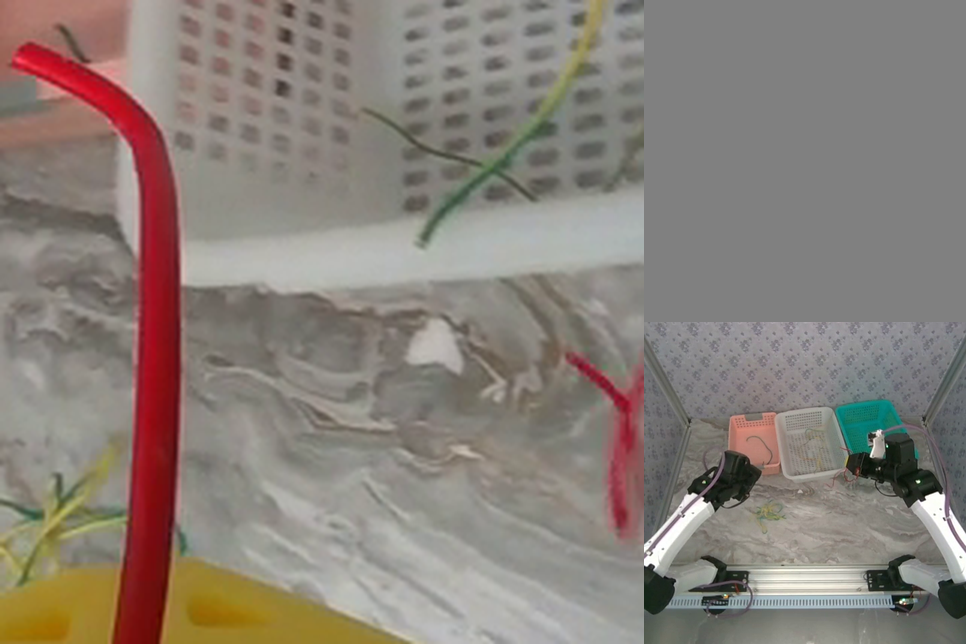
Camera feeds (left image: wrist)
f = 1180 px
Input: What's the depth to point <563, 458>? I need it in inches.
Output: The camera is 15.5 in from point <563, 458>.
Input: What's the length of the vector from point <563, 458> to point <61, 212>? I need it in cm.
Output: About 26.3 cm, straight-line.
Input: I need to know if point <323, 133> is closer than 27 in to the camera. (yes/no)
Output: yes
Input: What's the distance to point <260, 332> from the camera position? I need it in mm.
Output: It's 466 mm away.
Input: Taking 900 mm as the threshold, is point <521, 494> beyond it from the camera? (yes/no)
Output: no
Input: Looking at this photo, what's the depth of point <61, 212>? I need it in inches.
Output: It's roughly 21.4 in from the lens.
